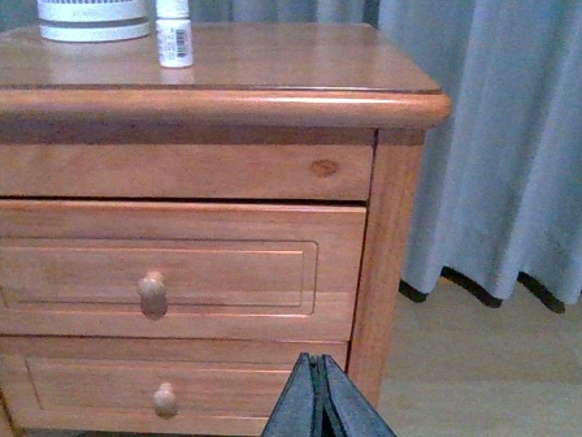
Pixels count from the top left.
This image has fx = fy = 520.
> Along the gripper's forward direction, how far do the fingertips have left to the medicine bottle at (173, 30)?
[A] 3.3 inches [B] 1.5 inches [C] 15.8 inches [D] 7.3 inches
C
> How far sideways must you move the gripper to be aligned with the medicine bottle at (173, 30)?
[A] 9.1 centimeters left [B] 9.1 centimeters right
A
